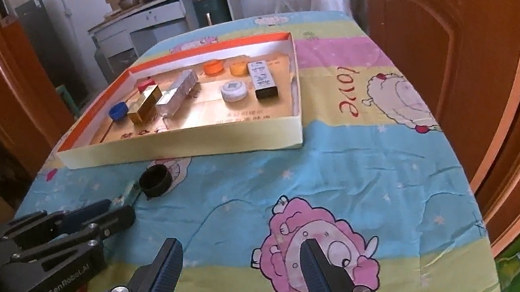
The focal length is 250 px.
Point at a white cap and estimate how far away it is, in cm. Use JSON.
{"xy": [233, 90], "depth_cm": 26.4}
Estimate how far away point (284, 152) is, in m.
0.20
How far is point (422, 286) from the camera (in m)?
0.11
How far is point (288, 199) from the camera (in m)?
0.17
